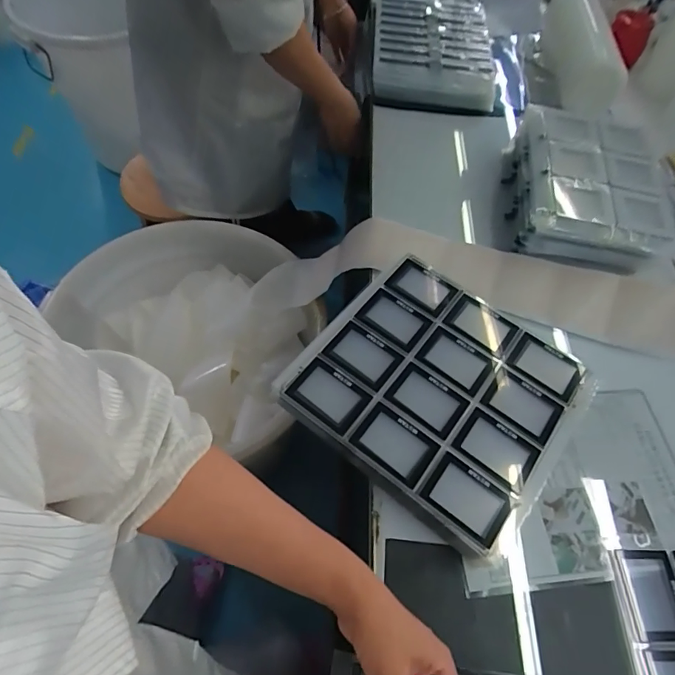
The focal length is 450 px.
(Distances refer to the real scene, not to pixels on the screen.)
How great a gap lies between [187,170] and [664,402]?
3.209ft

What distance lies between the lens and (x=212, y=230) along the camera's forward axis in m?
1.01

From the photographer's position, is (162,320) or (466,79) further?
(162,320)

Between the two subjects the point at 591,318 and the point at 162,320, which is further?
the point at 162,320

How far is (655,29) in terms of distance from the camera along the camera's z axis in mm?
896

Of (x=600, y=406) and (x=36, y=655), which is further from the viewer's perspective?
(x=600, y=406)

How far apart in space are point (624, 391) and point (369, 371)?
13.99 inches

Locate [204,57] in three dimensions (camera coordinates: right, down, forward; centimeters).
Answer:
(-23.2, -49.0, 79.1)

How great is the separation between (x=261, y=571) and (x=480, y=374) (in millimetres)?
331

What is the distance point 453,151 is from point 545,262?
46.2 centimetres

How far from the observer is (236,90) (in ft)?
2.73

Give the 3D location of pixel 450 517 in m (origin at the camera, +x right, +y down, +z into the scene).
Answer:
(0.116, 0.185, 0.465)

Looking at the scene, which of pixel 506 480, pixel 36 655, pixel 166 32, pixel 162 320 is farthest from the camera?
pixel 162 320

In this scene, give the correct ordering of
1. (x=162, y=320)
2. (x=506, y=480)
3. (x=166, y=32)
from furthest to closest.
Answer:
(x=162, y=320) > (x=166, y=32) > (x=506, y=480)

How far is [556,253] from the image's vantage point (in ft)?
2.12

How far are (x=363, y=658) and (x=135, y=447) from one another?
0.24 metres

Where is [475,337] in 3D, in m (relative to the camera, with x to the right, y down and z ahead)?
(0.179, 0.000, 0.582)

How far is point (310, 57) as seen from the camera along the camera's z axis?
0.75 metres

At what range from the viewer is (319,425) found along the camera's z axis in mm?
516

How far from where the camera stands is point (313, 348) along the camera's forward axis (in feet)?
1.81

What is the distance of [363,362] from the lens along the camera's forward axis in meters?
0.55

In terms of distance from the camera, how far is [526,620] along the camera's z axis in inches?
18.35

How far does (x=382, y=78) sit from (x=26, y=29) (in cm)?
123.5
